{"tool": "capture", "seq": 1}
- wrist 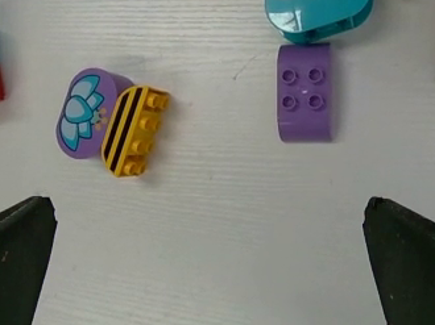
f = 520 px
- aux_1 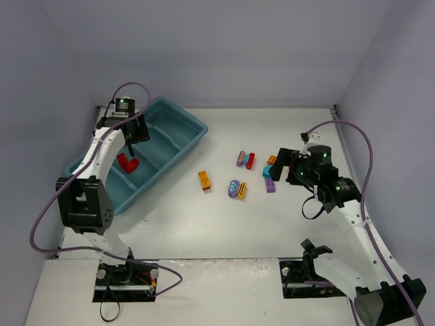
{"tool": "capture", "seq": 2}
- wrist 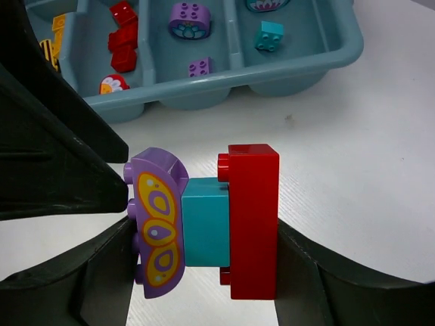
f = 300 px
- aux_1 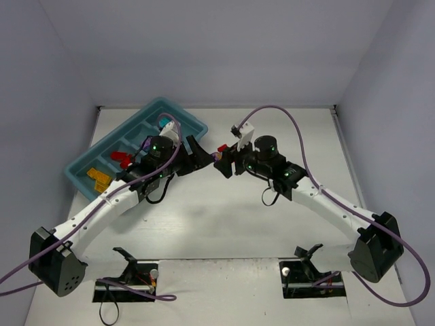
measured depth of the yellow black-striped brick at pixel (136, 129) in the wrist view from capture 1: 0.337m.
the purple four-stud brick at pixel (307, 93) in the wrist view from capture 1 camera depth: 0.313m.
